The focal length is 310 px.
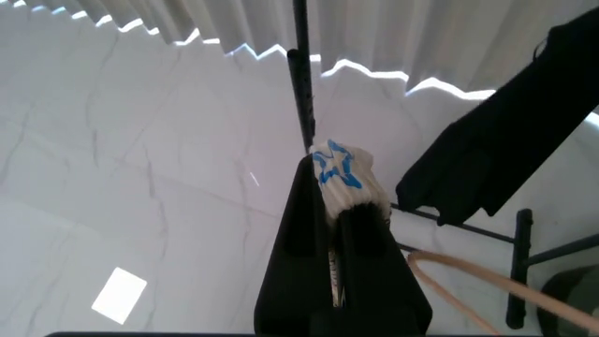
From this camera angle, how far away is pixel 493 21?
0.973 meters

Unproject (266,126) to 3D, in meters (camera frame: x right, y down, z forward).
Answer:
(-0.133, -0.188, 1.335)

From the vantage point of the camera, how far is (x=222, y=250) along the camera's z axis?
1.124m

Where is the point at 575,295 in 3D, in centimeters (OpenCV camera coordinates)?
(73.6, 33.2, 80.0)

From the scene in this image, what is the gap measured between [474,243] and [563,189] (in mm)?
395

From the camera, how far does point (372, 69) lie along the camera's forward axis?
52.18 inches

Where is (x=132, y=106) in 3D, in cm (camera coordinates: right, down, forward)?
(-79.1, -30.7, 146.1)

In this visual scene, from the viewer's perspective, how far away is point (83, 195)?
50.47 inches

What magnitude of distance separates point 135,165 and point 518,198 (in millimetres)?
1526

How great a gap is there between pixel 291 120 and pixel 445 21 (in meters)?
0.678

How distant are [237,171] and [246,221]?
218 mm

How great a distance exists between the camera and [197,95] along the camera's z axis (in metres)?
1.446

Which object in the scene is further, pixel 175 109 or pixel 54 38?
pixel 54 38

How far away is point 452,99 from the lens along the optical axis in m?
1.283

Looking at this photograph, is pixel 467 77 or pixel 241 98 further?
pixel 241 98

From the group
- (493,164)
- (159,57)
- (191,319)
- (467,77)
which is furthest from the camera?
(159,57)

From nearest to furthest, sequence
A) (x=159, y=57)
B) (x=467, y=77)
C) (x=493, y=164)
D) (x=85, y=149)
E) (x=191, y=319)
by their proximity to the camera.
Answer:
1. (x=493, y=164)
2. (x=191, y=319)
3. (x=467, y=77)
4. (x=85, y=149)
5. (x=159, y=57)

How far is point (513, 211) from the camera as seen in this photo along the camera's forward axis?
1.079 m

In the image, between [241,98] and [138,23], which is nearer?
[241,98]

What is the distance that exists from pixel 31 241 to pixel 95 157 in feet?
1.343

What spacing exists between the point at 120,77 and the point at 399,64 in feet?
4.470

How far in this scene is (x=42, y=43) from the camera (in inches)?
67.60

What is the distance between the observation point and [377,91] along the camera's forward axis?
134.8cm
